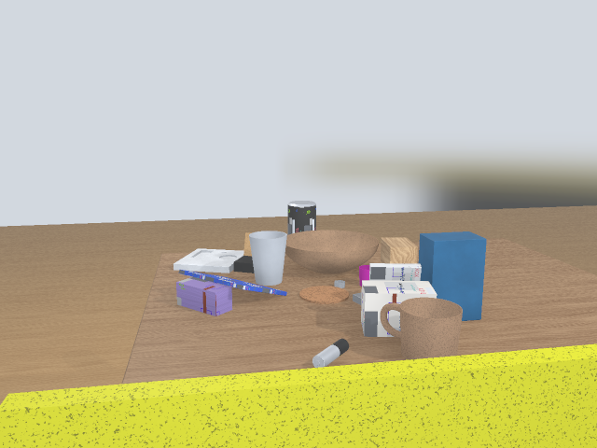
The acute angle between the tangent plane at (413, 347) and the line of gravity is 4°.
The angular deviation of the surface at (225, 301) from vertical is 0°.
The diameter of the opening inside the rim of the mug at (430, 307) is 7.9 centimeters.
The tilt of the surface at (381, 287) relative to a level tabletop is 0°.
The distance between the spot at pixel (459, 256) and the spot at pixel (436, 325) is 17.9 centimeters.
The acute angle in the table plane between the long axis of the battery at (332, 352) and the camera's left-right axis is 56°.
